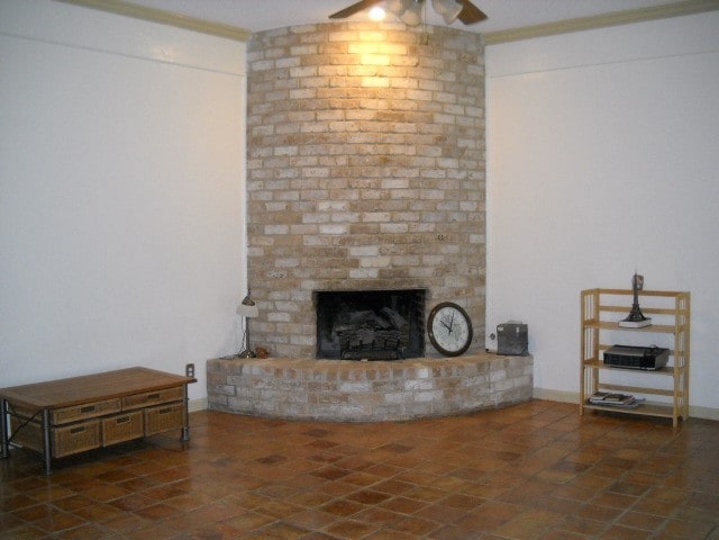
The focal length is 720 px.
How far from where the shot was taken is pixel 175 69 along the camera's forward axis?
5629 mm

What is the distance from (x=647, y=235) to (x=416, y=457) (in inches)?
101

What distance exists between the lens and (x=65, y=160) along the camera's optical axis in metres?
4.96

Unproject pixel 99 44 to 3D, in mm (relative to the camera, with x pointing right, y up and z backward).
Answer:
(-1844, 1597, -5125)

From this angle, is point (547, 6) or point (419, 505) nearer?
point (419, 505)

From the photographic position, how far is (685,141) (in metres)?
5.44

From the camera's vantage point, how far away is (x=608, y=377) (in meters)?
5.88

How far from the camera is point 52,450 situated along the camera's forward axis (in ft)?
14.3

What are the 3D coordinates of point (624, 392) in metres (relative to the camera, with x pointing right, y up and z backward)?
(2.15, -0.99, -5.86)

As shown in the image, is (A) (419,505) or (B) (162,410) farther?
(B) (162,410)

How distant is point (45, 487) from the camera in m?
4.12

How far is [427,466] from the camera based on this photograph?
445cm

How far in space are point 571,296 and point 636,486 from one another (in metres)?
2.17

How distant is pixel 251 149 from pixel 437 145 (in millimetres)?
1569

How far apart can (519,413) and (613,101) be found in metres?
2.57

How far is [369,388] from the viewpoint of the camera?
5457mm

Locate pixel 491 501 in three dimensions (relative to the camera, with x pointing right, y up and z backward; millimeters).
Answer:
(709, -1240, -3881)

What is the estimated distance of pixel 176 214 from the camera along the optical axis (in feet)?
18.6

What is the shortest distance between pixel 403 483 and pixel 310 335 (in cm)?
202

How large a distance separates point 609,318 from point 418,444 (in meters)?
2.02

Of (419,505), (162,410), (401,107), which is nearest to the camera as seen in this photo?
(419,505)

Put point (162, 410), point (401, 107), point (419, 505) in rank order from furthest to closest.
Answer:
point (401, 107) > point (162, 410) > point (419, 505)

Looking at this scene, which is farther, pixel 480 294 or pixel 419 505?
pixel 480 294
